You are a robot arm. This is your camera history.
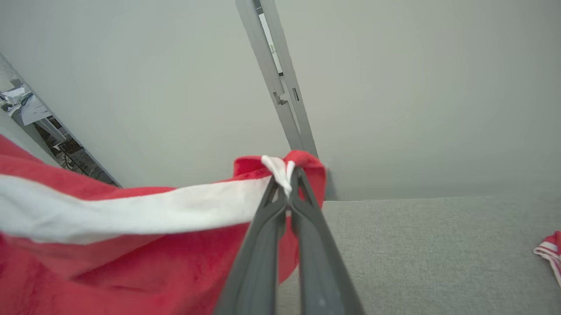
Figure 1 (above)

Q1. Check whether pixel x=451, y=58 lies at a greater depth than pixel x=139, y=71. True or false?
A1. False.

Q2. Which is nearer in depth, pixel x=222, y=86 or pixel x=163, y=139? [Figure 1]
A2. pixel x=222, y=86

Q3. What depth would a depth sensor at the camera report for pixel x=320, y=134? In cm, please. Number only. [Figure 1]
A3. 60.6

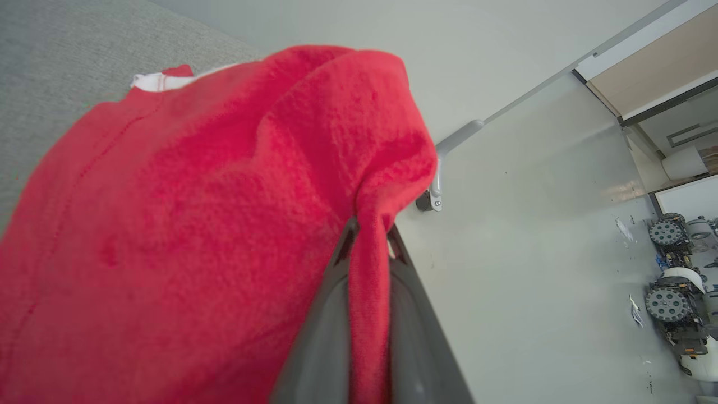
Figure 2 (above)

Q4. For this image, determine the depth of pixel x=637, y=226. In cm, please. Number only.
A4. 203.2

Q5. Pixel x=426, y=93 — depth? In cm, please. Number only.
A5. 65.0

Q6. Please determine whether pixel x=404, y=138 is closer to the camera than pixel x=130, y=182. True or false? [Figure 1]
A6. True.

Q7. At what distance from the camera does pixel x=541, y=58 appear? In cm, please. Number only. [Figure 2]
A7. 55.3

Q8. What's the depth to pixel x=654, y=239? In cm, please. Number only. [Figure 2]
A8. 217.9

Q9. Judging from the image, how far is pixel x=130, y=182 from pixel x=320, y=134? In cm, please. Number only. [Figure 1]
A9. 94.7

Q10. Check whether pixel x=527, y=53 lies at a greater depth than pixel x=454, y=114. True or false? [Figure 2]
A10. False.

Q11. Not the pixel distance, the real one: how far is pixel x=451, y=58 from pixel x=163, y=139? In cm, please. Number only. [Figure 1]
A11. 86.4

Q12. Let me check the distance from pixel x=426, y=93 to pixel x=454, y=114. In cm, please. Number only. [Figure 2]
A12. 11.5

